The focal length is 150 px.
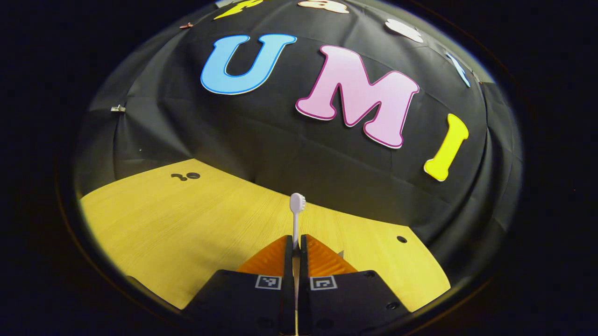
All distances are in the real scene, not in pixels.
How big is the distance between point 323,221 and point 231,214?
10.78 inches

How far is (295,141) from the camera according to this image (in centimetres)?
44.9

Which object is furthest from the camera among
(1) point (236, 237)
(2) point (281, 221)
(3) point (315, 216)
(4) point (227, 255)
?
(3) point (315, 216)

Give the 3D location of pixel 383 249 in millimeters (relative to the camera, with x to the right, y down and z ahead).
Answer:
(270, 275, 353)

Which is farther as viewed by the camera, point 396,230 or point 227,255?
point 396,230

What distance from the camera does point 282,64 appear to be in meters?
0.341

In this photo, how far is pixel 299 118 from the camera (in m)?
0.413

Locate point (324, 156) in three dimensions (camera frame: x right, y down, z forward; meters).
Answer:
(0.083, -0.057, 0.456)

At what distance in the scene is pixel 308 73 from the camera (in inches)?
13.73

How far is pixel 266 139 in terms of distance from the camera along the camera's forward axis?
459 millimetres

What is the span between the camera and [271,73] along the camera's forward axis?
356 millimetres

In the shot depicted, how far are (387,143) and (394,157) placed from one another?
0.059 meters

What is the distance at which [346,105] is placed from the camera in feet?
1.220

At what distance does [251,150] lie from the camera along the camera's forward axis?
487 millimetres

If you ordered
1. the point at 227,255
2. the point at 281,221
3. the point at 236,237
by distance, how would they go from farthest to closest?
the point at 281,221 → the point at 236,237 → the point at 227,255

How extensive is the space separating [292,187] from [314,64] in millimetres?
474

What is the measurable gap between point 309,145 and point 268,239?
1.050 feet

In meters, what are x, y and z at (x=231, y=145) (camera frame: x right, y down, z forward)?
(-0.237, -0.109, 0.488)

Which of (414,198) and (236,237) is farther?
(414,198)

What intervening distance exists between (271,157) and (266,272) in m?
0.436

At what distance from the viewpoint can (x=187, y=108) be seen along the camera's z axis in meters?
0.425

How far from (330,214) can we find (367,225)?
15.6cm

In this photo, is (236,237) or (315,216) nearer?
(236,237)
